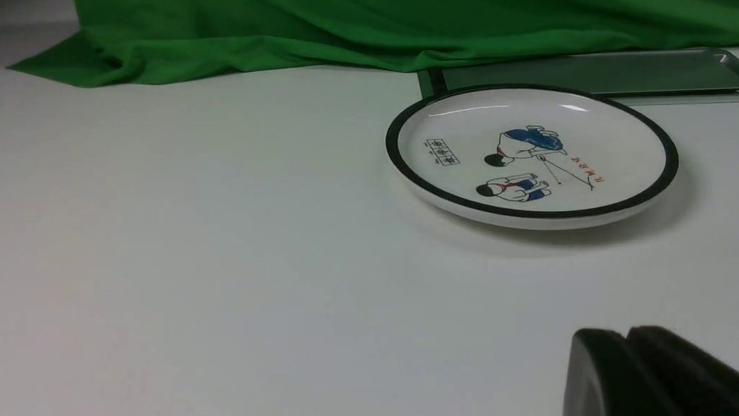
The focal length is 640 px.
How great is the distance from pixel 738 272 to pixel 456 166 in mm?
179

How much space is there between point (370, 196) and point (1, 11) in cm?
63.9

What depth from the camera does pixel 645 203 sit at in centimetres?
37.0

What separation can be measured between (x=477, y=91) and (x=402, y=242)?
17.9 centimetres

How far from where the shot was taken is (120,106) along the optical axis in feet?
1.827

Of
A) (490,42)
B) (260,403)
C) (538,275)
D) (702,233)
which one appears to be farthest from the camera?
(490,42)

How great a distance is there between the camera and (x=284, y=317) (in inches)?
13.04

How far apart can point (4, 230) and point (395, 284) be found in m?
0.250

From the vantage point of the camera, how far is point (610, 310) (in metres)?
0.328

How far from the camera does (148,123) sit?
528 mm

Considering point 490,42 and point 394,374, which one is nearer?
point 394,374

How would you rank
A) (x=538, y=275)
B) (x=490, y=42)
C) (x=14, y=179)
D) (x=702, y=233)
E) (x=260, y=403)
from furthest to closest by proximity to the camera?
(x=490, y=42), (x=14, y=179), (x=702, y=233), (x=538, y=275), (x=260, y=403)

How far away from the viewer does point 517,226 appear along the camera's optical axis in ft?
1.194

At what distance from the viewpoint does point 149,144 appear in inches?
19.55

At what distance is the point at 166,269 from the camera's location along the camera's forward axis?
14.46 inches

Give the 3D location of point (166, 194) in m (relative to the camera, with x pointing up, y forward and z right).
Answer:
(0.009, 0.434, -0.136)

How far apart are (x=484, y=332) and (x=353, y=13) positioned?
0.384 meters

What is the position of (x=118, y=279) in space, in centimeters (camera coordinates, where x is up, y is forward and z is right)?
(-4.0, 36.1, -14.0)

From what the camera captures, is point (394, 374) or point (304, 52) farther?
point (304, 52)

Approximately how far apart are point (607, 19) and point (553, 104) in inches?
6.94

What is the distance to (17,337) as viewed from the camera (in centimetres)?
32.6

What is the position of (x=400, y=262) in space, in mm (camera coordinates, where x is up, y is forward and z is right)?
(-31, 366, 18)

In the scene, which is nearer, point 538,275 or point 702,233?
point 538,275
